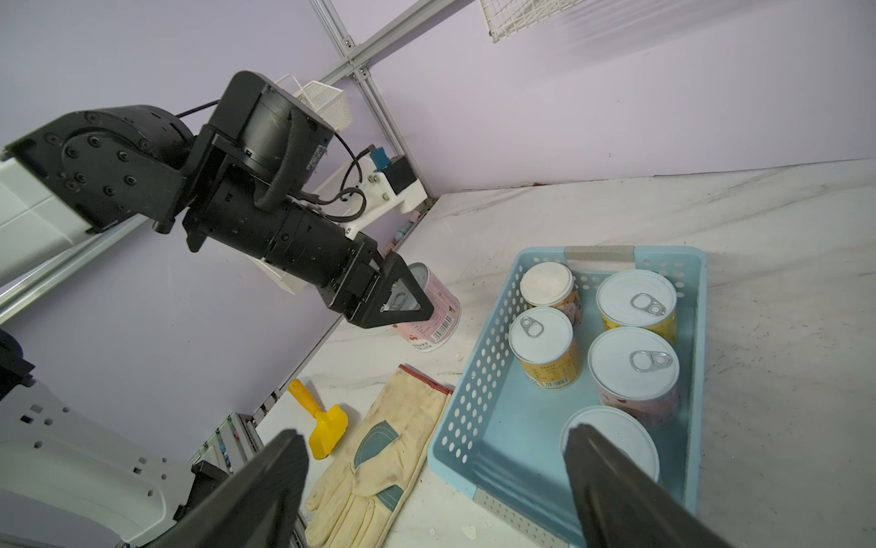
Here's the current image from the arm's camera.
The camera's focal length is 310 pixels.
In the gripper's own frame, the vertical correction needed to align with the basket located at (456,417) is 8.1 in down.
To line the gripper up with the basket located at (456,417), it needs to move 0.9 in to the right.
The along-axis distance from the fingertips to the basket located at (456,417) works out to 6.9 in.
